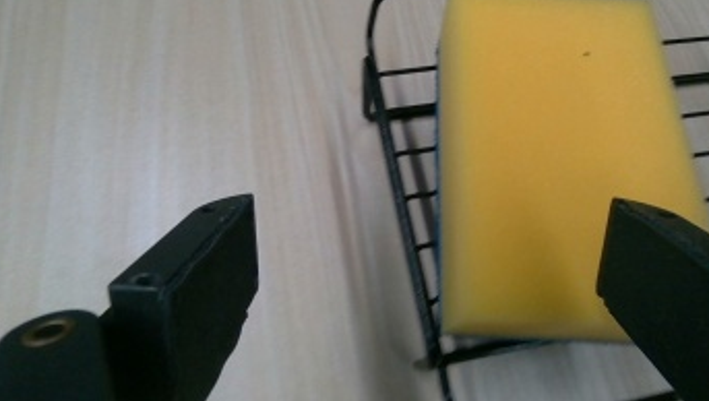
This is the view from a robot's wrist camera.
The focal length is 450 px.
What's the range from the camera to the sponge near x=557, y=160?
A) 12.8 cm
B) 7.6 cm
A) 12.8 cm
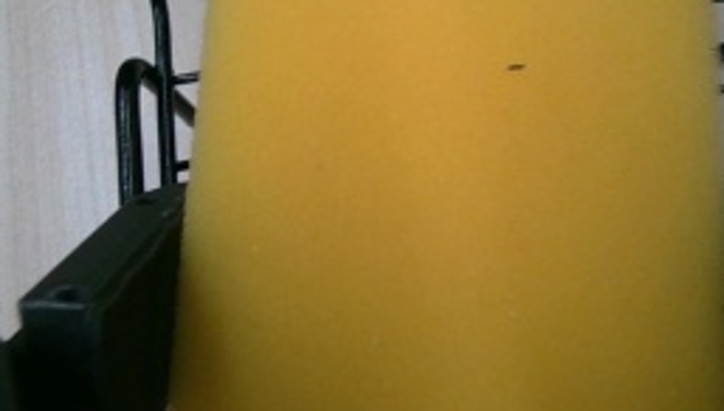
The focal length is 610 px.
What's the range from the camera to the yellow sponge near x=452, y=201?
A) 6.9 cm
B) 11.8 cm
A) 6.9 cm
